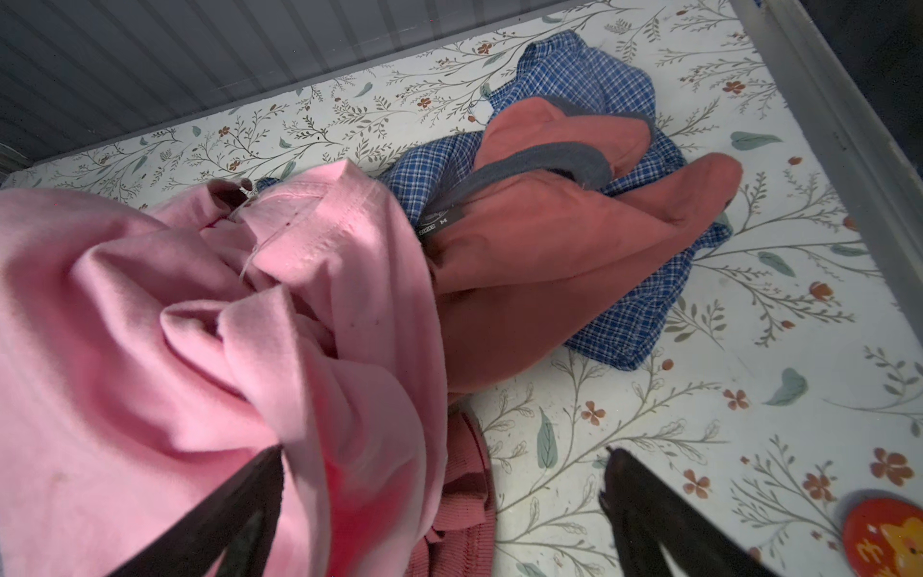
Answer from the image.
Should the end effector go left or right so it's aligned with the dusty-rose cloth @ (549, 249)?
Right.
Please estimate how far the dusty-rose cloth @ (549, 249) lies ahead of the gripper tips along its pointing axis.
About 11.5 cm.
